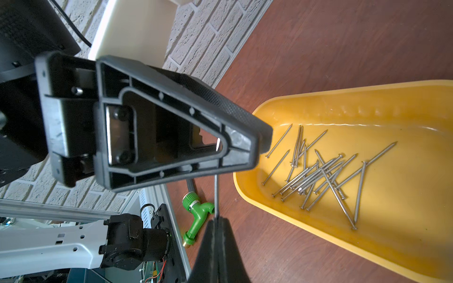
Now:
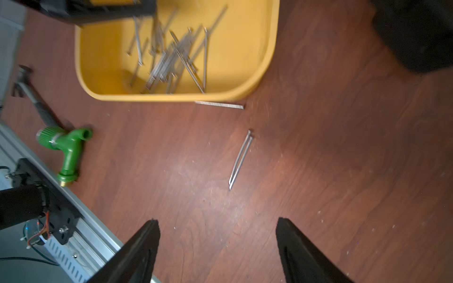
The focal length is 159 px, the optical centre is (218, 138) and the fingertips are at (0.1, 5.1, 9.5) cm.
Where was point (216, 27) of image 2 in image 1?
[377, 160]
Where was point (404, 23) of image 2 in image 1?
out of view
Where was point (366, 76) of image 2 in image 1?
out of view
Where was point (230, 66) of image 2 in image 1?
[401, 210]
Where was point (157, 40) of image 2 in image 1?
[299, 154]
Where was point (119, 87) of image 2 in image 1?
[255, 185]
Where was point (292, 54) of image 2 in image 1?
out of view
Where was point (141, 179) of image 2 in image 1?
out of view
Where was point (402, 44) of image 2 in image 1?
out of view
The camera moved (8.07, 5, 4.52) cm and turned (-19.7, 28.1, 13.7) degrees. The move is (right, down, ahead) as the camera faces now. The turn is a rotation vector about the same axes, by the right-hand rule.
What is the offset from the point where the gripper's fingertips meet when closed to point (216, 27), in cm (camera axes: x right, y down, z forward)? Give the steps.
Match in image 1: (377, 160)
Lens distortion: small, but non-square pixels can throw off triangulation
Estimated depth ≈ 21.6 cm
Right of the camera ≈ -0.3 cm
Down from the camera ≈ -14.2 cm
Offset = (right, down, depth) - fingertips = (-0.3, -14.2, 21.6) - (0.1, 5.1, 9.5) = (-0.4, -19.3, 12.1) cm
If I closed now, would that point be between the fingertips? no
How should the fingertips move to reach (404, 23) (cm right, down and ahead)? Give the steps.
Match in image 1: out of view, so can't triangulate
Estimated depth ≈ 12.7 cm
Right of the camera ≈ 14.9 cm
Down from the camera ≈ -8.6 cm
Offset = (right, down, depth) - fingertips = (14.9, -8.6, 12.7) - (0.1, 5.1, 9.5) = (14.8, -13.7, 3.2) cm
If I closed now, would that point be between the fingertips? no
